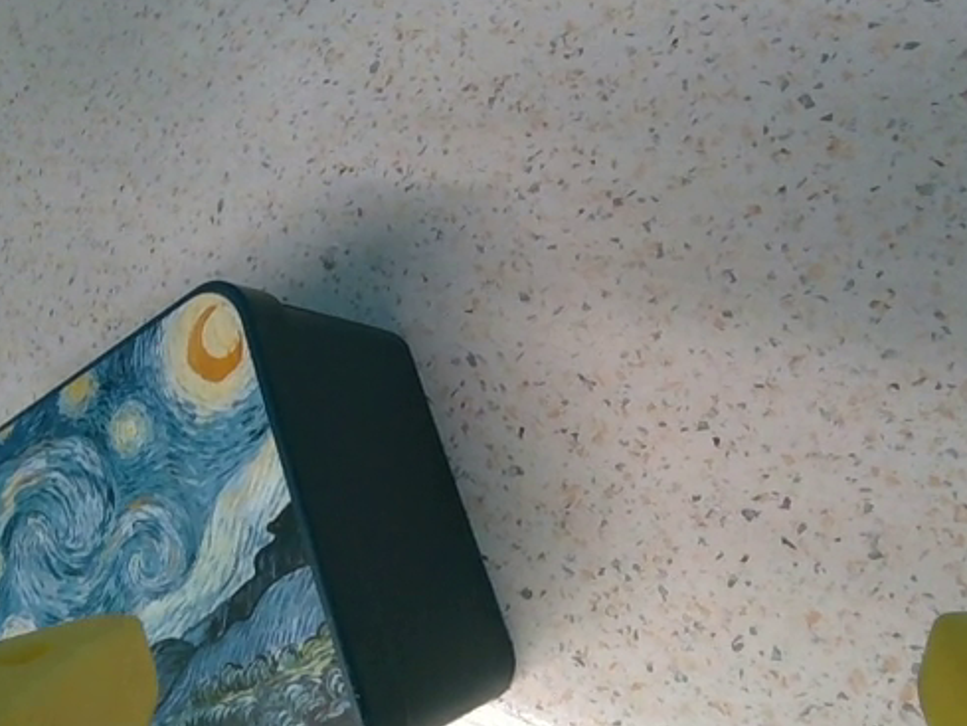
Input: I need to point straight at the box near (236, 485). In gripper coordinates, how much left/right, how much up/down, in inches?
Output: left: 2.8; down: 1.5
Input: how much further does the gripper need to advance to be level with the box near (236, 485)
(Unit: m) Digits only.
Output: 0.088
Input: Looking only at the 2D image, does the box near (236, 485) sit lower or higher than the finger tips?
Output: higher
